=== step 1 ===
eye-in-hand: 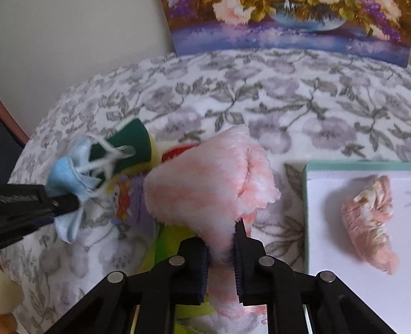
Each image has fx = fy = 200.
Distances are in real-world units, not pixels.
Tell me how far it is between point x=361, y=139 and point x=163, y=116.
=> 30.1 centimeters
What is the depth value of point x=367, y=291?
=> 11.4 centimeters
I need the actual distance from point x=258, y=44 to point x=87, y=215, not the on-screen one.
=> 46.0 centimeters
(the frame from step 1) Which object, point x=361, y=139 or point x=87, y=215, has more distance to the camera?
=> point x=87, y=215
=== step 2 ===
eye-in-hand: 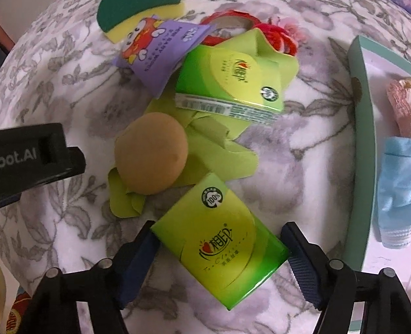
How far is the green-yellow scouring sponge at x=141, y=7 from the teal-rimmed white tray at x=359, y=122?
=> 22.9 centimeters
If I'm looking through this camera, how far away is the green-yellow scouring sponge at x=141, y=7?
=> 15.2 centimeters
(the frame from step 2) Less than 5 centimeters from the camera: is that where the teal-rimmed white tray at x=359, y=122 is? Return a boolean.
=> false
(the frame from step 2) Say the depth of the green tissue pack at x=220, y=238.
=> 9.5 centimeters
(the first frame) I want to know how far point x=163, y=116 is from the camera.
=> 31.7 centimeters
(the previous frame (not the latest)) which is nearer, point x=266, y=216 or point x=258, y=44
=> point x=266, y=216
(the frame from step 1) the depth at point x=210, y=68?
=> 36.8 centimeters
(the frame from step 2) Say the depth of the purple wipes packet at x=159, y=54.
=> 12.1 centimeters
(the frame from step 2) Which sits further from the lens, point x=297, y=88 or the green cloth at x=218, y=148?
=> point x=297, y=88
